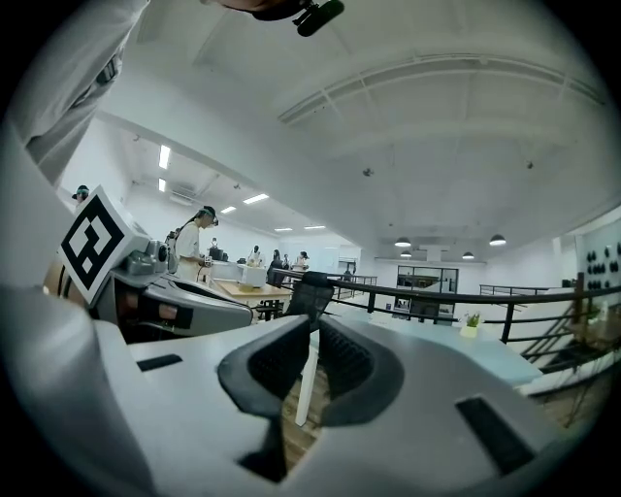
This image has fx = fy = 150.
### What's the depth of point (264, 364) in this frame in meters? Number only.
0.07

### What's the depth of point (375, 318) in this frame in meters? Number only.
1.00

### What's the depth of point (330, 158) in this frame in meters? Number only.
2.88

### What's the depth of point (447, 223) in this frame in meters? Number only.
4.11

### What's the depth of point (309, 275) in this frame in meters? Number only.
1.71

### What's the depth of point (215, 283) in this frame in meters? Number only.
1.54

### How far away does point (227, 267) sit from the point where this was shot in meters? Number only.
1.81

